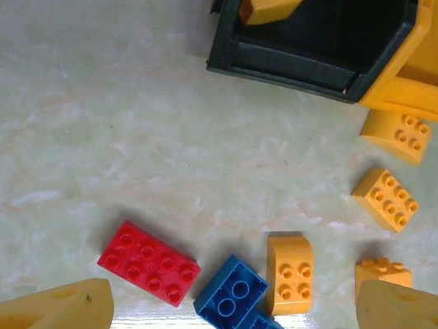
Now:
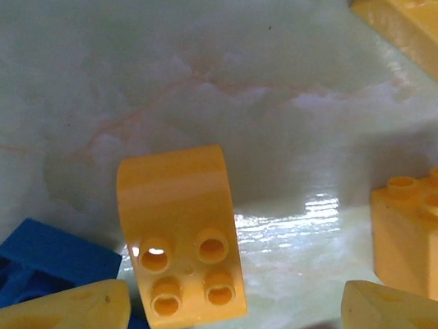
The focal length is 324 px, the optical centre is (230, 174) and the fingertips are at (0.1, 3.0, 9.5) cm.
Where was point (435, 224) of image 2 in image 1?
[380, 273]
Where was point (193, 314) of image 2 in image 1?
[294, 301]
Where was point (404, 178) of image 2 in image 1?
[368, 259]
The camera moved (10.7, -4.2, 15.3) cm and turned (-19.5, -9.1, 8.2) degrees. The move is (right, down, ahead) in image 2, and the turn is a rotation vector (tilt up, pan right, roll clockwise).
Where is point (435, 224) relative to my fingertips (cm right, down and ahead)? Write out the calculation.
In image 1: (380, 273)
Lens distortion: small
Without the rotation = (380, 273) rotated by (19.5, 9.1, -8.2) degrees = (447, 136)
Parallax in y = 136 - 224 = -88 px
Pixels from centre = 136 - 174 = -38 px
Depth = (focal length * move down - pixels from centre * move ahead) / parallax = (324 * (-4.2) - (-38) * 15.3) / (-88) = (-1360.8 - (-581.4)) / (-88) = -779.4 / (-88) = 8.9 cm
Right of the camera = (x - centre x) * depth / focal length = (435 - 230) * 8.9 / 324 = 5.6 cm
Down from the camera = (y - centre y) * depth / focal length = (224 - 174) * 8.9 / 324 = 1.4 cm
Offset = (right, down, depth) - fingertips = (5.6, 1.4, 8.9) - (0.1, 3.0, 9.5) = (5.5, -1.6, -0.6) cm
Would closing now pinch that exact spot? no
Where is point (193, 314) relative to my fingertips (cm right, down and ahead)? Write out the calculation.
In image 1: (294, 301)
Lens distortion: small
Without the rotation = (294, 301) rotated by (19.5, 9.1, -8.2) degrees = (353, 174)
Parallax in x = 353 - 193 = 160 px
Pixels from centre = 353 - 230 = 123 px
Depth = (focal length * move right - pixels from centre * move ahead) / parallax = (324 * 10.7 - 123 * 15.3) / 160 = (3466.8 - 1881.9) / 160 = 1584.9 / 160 = 9.9 cm
Right of the camera = (x - centre x) * depth / focal length = (193 - 230) * 9.9 / 324 = -1.1 cm
Down from the camera = (y - centre y) * depth / focal length = (314 - 174) * 9.9 / 324 = 4.3 cm
Offset = (right, down, depth) - fingertips = (-1.1, 4.3, 9.9) - (0.1, 3.0, 9.5) = (-1.2, 1.3, 0.4) cm
Would closing now pinch that exact spot? maybe
